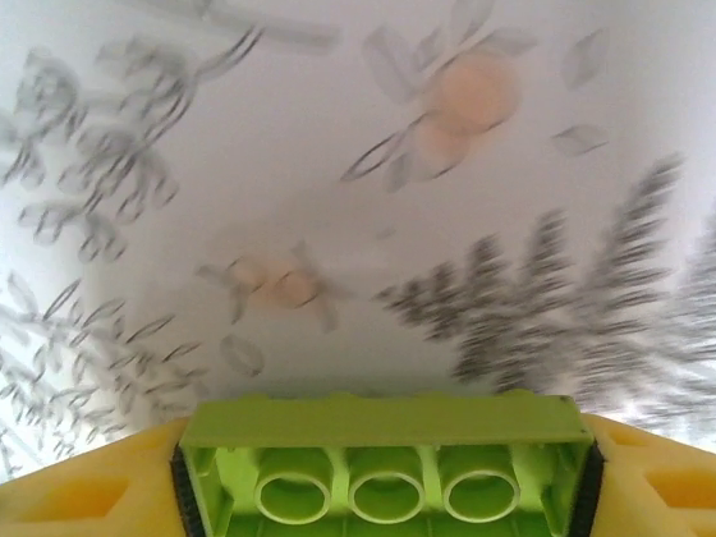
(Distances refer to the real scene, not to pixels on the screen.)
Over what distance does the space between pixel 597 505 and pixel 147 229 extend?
8.4 cm

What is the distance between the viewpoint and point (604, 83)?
0.250 feet

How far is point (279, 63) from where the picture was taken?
7.4 cm

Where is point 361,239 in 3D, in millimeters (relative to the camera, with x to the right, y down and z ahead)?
(1, -5, 85)

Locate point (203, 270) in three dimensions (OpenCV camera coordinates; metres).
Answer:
(-0.026, 0.000, 0.086)

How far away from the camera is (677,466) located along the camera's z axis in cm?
6.9

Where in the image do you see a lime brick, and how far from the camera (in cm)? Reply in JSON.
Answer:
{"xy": [386, 492], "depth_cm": 8.6}

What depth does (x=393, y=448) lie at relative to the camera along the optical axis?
8.2 cm

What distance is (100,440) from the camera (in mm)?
100

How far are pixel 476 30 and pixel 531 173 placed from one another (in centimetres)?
2.4

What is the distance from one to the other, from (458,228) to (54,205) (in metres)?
0.066

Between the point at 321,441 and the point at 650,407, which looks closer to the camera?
the point at 321,441

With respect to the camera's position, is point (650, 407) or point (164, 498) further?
point (650, 407)

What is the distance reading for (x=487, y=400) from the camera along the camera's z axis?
0.084m

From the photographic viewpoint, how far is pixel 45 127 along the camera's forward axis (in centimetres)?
7.6

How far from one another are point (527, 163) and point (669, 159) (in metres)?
0.025

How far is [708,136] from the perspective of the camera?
8.0 cm
